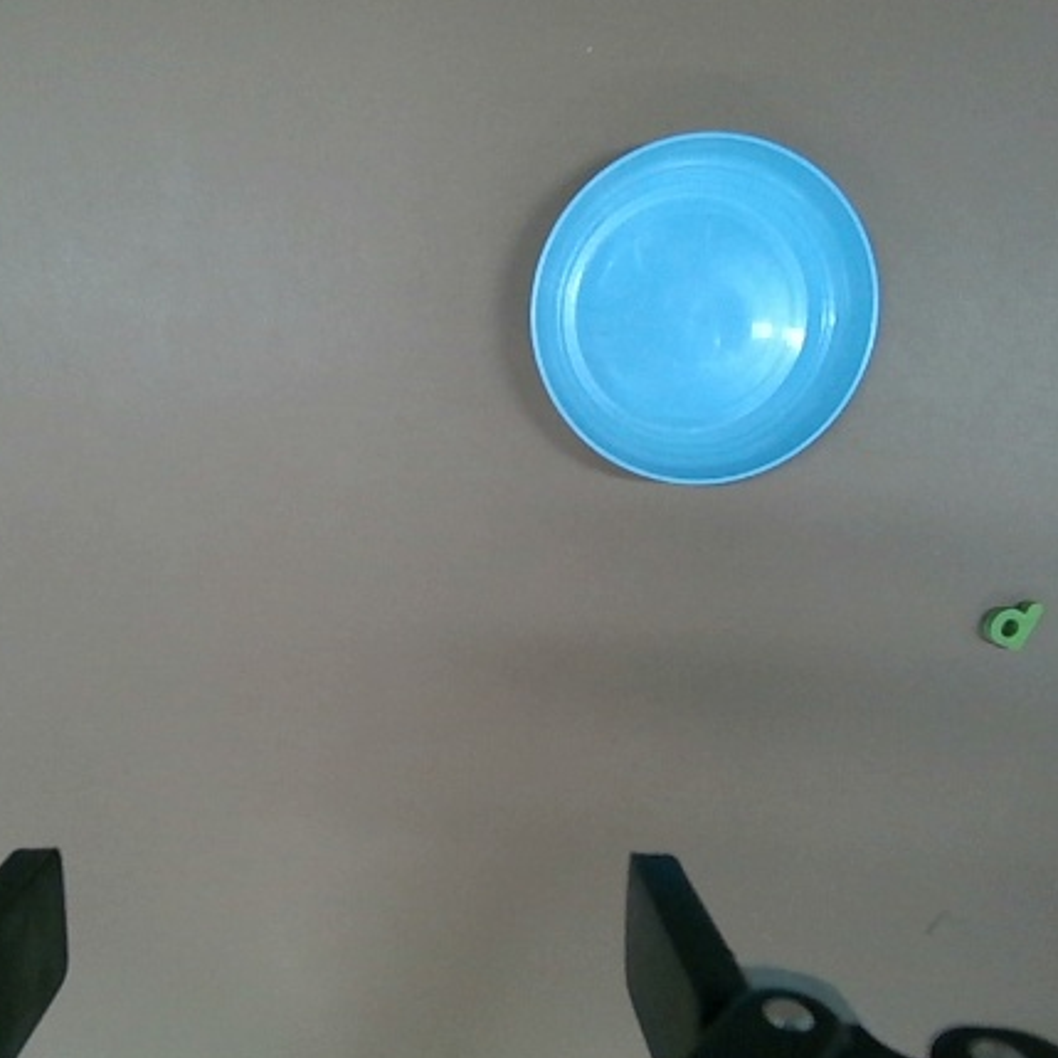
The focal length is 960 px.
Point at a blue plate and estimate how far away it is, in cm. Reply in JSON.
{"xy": [704, 304], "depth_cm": 56.8}
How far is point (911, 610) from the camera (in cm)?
60.0
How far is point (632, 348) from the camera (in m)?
0.573
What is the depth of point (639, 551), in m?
0.599
